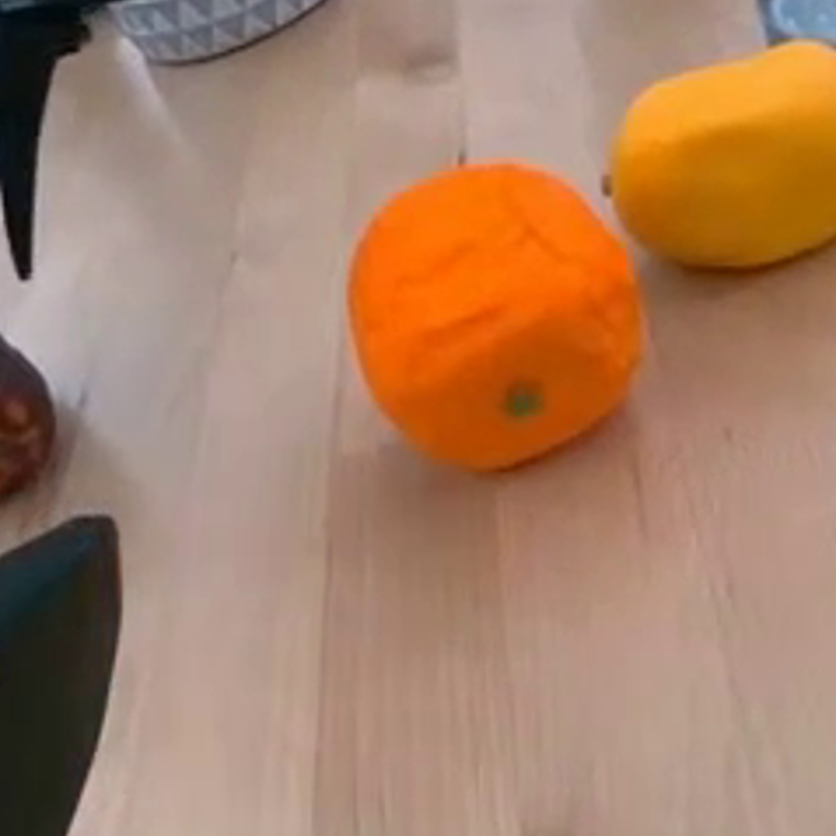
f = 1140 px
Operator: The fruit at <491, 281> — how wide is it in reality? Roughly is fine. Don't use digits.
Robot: seven centimetres
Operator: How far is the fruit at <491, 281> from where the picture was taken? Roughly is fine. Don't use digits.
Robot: twenty-six centimetres
